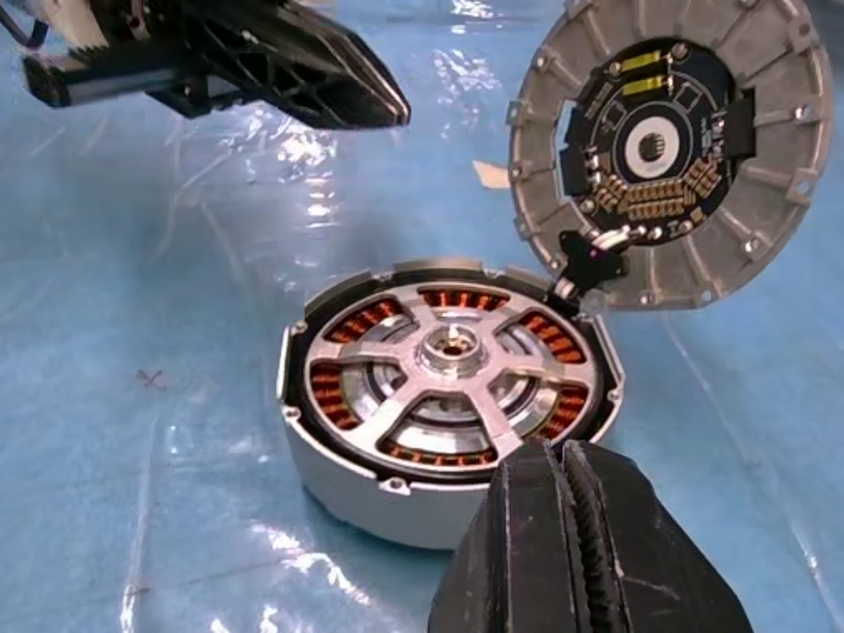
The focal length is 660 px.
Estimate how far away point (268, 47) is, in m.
0.19
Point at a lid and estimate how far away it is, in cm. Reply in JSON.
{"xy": [671, 150], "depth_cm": 17.4}
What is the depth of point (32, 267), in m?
0.26
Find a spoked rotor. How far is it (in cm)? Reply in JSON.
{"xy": [446, 378], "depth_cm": 17.2}
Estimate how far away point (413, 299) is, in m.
0.20
